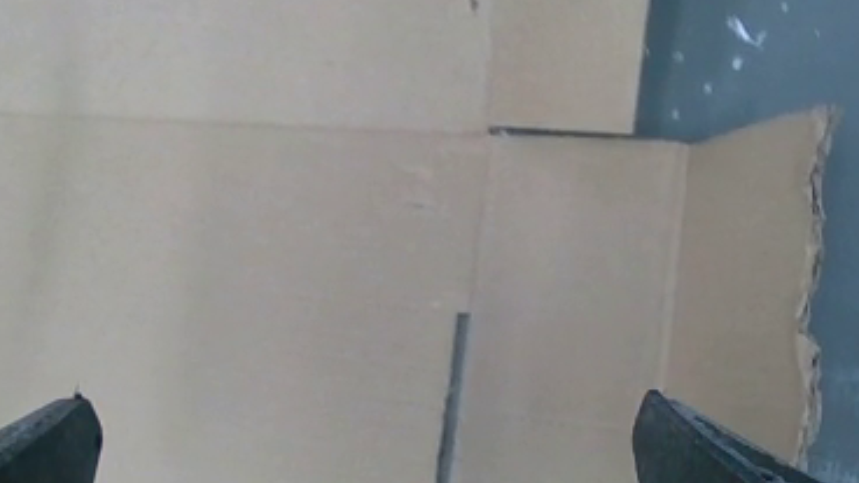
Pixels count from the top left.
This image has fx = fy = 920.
Q1. Going 90mm along the direction the fingers point: short of the paper box seen at (192, 38) still?
[a] Yes
[b] No
A1. a

Q2. Left or right of the gripper: the paper box seen at (192, 38)?
[a] left
[b] right
A2. a

